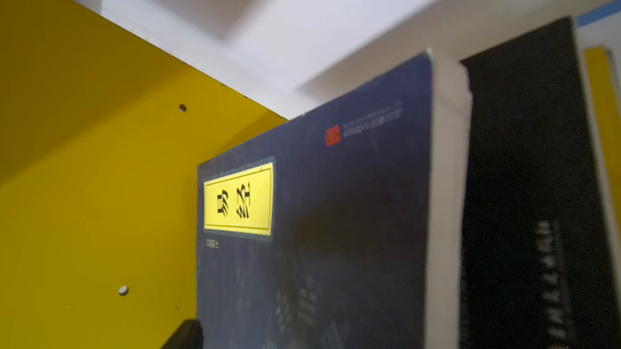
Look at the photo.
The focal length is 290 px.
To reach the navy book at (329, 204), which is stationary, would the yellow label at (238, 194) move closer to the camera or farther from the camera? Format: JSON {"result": "closer"}
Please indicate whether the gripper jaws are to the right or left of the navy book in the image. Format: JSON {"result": "left"}
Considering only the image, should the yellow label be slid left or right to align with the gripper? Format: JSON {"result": "right"}
